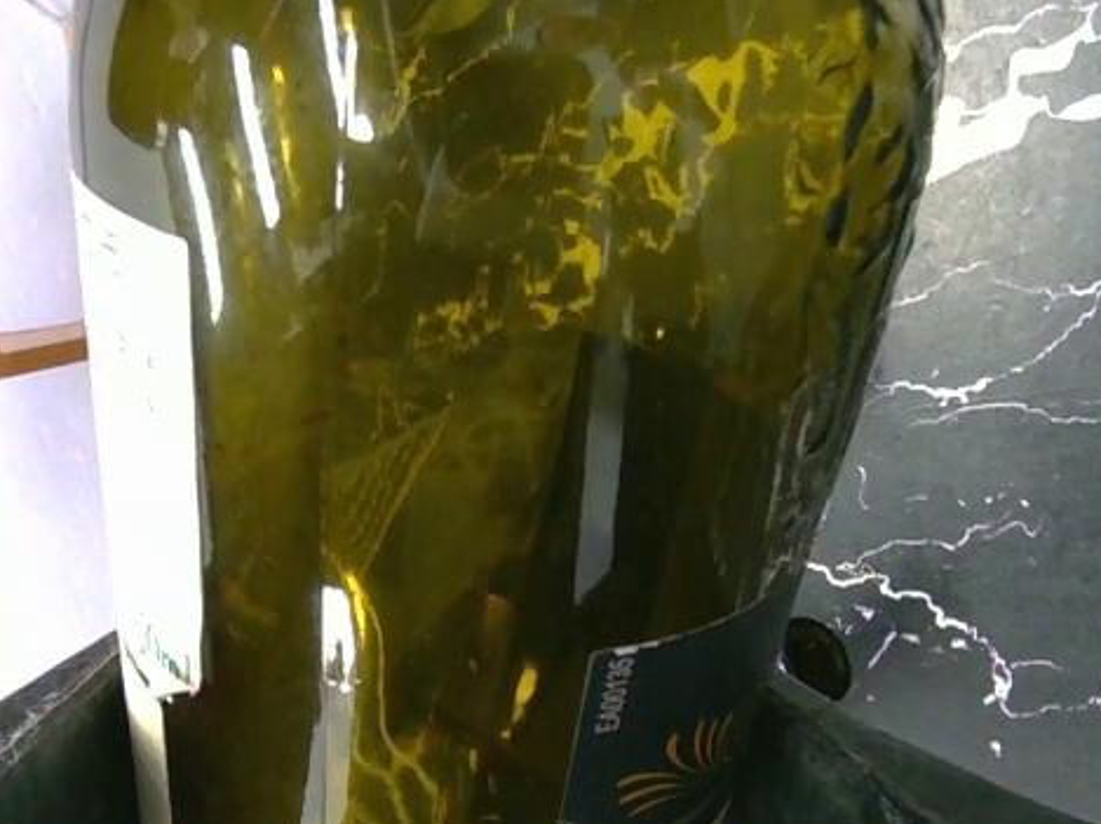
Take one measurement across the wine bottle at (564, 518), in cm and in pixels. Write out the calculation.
Real size ≈ 6.5 cm
Endpoints: (109, 518), (818, 518)
Size in pixels = 818 − 109 = 709 px
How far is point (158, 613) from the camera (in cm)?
9.2
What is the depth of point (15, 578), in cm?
64.1
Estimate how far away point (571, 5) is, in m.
0.065
